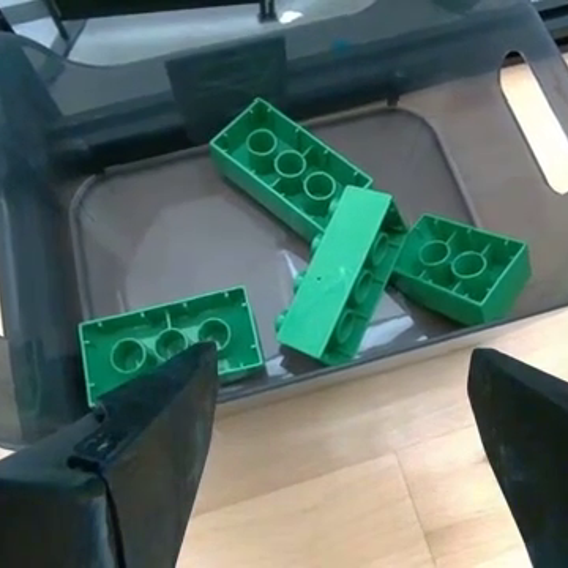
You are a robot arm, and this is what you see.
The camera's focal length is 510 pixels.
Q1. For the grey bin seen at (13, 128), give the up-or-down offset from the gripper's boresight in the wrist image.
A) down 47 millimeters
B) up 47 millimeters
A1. B) up 47 millimeters

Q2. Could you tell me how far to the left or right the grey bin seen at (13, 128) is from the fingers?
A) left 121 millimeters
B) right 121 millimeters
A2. A) left 121 millimeters

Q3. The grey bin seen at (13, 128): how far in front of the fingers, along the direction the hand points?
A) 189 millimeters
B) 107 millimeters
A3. B) 107 millimeters

